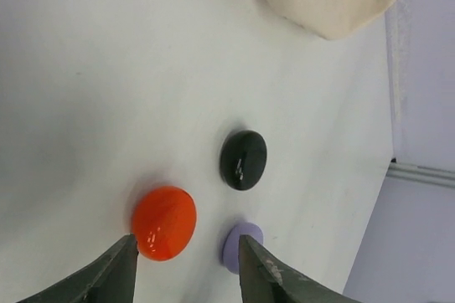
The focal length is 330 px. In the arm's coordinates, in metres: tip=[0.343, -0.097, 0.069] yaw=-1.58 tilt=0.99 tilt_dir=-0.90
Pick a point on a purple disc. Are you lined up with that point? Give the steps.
Purple disc: pixel (232, 258)
Going straight down, the gripper lands at: (106, 210)
Gap right in the picture ~ 0.115 m
Gap up in the picture ~ -0.075 m
Picture right, in the arm's axes = (cos(yaw), sin(yaw)) = (cos(-1.58), sin(-1.58)) = (-0.009, -1.000)
Picture up, in the arm's axes = (-sin(yaw), cos(yaw)) = (1.000, -0.009)
Move = gap right * picture right + gap up * picture up = 0.115 * (-0.009, -1.000) + (-0.075) * (1.000, -0.009) = (-0.076, -0.114) m
New position = tip + move = (0.343, -0.097) + (-0.076, -0.114) = (0.267, -0.211) m
Length of the move = sqrt((-0.076)**2 + (-0.114)**2) = 0.137 m
Lined up (within 0.02 m)? 0.137 >= 0.02, so no
